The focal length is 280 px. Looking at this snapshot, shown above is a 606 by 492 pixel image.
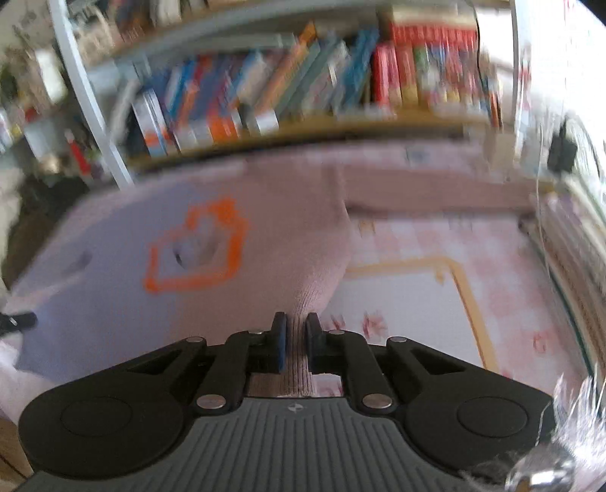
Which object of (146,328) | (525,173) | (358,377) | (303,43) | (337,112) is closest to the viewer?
(358,377)

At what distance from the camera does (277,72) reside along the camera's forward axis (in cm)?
50.0

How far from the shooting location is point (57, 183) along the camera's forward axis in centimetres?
60.6

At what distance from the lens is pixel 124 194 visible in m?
0.57

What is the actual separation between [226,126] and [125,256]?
0.33 m

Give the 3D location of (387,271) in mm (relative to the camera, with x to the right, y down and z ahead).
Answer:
(96, 18, 282)

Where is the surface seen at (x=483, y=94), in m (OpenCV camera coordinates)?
(0.388, -0.328, 0.420)

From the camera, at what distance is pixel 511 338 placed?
194 millimetres

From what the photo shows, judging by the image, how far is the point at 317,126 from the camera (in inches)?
20.33

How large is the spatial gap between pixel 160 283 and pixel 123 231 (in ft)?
0.65

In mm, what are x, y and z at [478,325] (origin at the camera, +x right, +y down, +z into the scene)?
(168, 65, 214)

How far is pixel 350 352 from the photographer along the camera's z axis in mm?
83

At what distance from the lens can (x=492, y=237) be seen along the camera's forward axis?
0.28 m

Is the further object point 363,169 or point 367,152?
point 367,152

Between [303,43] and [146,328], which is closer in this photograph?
[146,328]

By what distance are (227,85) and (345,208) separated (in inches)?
15.64

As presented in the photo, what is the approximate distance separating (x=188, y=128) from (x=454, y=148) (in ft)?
1.83

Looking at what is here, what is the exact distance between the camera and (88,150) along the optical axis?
28.22 inches

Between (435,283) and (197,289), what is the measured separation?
251 mm

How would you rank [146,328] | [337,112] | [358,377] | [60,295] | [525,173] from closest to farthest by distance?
1. [358,377]
2. [146,328]
3. [525,173]
4. [60,295]
5. [337,112]

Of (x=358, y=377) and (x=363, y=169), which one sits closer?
(x=358, y=377)

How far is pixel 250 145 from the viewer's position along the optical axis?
1.816 feet

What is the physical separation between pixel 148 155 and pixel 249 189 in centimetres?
37.1
